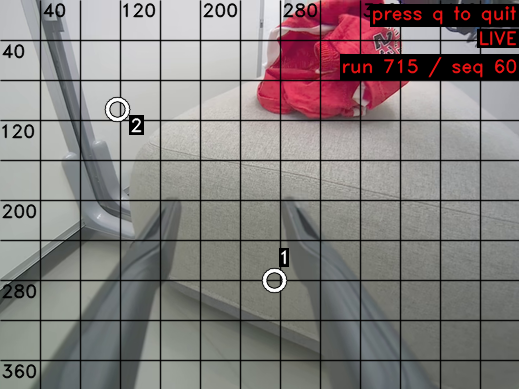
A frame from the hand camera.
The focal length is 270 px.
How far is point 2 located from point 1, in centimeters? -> ~57.5 centimeters
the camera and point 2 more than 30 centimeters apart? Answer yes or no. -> Yes
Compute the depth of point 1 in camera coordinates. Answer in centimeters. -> ~34.1 centimeters
